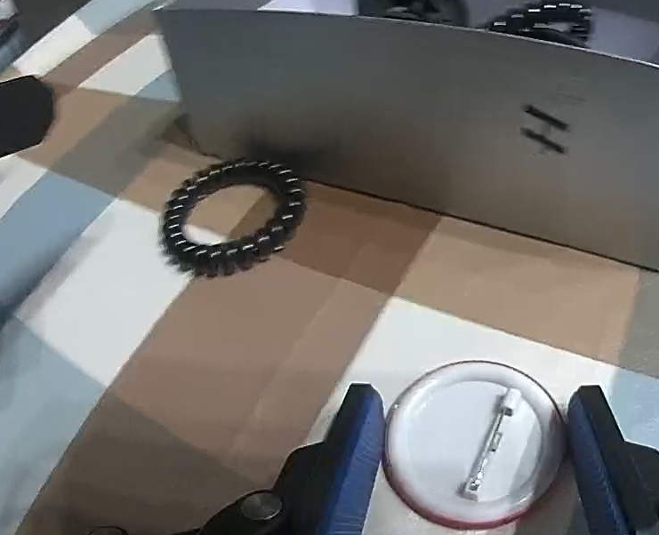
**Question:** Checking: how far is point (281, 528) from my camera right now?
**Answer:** ~7.8 cm

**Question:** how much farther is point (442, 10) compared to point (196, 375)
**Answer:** ~3.4 cm

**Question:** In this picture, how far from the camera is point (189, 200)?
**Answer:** ~19.4 cm

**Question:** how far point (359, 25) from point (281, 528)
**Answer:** ~11.9 cm

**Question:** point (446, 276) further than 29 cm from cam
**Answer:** No

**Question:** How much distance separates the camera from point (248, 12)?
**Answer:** ~15.3 cm

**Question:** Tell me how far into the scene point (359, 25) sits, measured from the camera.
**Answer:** ~13.5 cm

